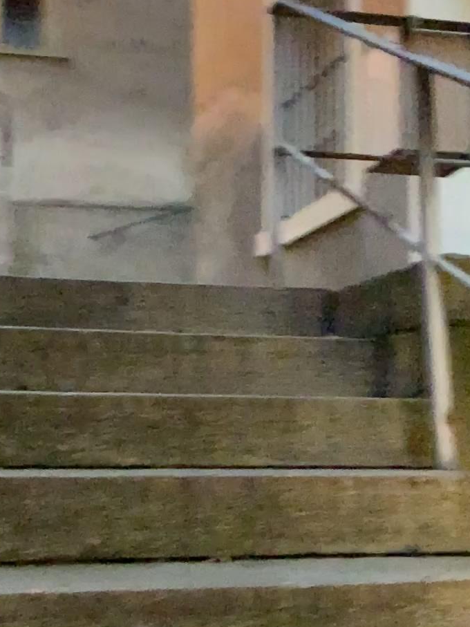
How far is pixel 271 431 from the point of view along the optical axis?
2537 millimetres

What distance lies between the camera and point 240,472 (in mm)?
2189

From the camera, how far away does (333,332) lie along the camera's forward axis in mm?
2928

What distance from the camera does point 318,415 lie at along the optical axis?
104 inches

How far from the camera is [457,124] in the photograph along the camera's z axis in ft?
15.3

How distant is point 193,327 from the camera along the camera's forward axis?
2.93 metres

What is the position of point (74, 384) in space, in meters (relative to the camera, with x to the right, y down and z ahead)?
(-0.39, 0.17, 2.60)

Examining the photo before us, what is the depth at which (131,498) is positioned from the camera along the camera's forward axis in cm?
207

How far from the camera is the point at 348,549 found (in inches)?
85.1

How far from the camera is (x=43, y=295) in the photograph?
117 inches
